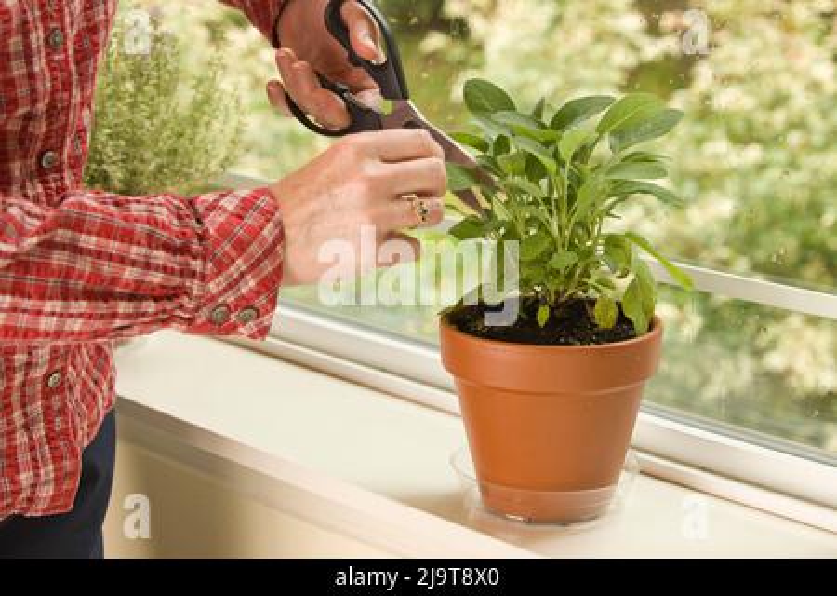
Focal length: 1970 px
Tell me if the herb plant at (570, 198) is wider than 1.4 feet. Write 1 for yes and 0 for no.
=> 0
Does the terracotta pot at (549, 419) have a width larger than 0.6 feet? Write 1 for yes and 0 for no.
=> 0
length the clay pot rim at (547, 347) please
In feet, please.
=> ~0.5 feet
